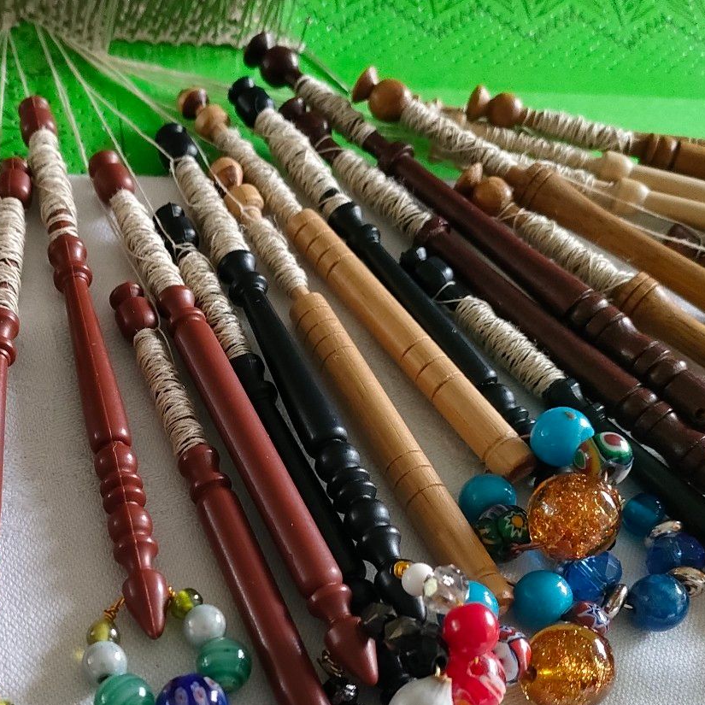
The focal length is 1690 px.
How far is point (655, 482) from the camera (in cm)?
23.6
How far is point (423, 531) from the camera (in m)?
0.229
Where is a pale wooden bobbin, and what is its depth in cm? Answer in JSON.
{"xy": [399, 334], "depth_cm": 24.9}
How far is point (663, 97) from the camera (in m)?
0.300
